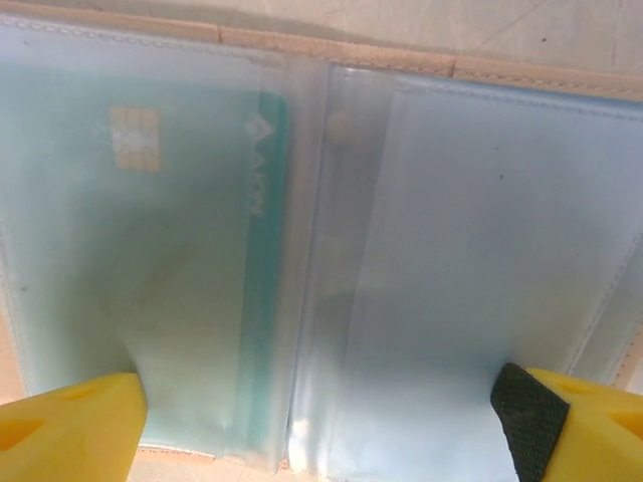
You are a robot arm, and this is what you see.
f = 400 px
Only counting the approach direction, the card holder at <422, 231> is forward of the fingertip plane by 0.3 in.
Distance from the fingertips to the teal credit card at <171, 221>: 2.0 in.
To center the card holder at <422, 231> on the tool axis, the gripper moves 0.8 in to the right and 1.5 in up.
